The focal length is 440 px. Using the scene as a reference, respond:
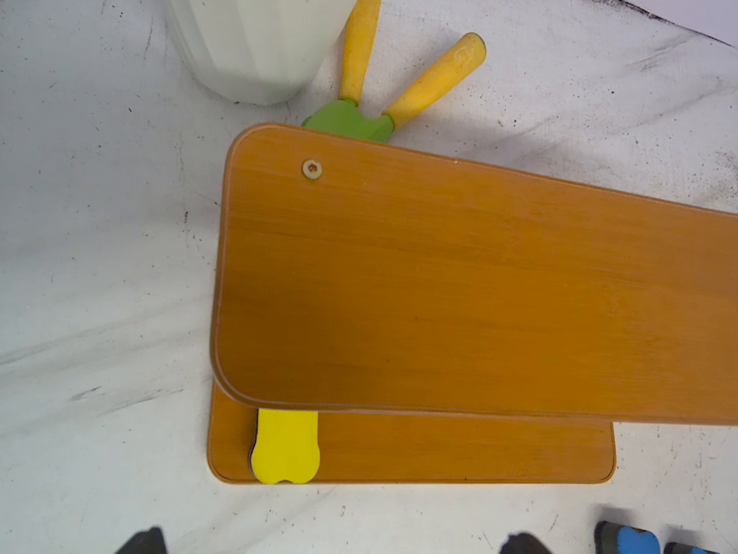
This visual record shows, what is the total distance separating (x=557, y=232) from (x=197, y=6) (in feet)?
0.694

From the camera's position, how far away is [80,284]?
0.256 m

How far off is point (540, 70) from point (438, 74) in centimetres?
13.3

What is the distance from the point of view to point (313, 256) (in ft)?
0.513

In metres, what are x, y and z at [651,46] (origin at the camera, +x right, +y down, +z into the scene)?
(0.291, -0.221, 0.495)

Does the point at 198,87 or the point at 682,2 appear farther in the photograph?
the point at 682,2

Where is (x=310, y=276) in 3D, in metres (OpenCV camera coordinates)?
(-0.021, 0.000, 0.154)

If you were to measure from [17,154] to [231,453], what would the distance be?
218mm

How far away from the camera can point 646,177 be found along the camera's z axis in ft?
1.456

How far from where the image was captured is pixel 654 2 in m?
0.495

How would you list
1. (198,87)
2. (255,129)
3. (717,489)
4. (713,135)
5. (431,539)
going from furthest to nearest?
(713,135) > (717,489) > (198,87) > (431,539) > (255,129)

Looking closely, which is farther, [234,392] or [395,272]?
[395,272]

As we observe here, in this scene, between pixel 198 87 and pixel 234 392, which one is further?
pixel 198 87

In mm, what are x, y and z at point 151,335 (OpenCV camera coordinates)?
(-135, 34, 262)

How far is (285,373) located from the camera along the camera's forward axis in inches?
5.62

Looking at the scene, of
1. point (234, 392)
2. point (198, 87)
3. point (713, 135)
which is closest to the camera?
point (234, 392)

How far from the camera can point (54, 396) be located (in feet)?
0.776

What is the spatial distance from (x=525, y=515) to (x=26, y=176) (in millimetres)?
393

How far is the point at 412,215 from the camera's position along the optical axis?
174 millimetres

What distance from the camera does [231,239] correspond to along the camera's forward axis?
0.486 feet

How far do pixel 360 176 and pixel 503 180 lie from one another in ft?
0.208

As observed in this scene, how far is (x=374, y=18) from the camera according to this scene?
1.143 ft

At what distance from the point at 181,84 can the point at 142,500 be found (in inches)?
10.13
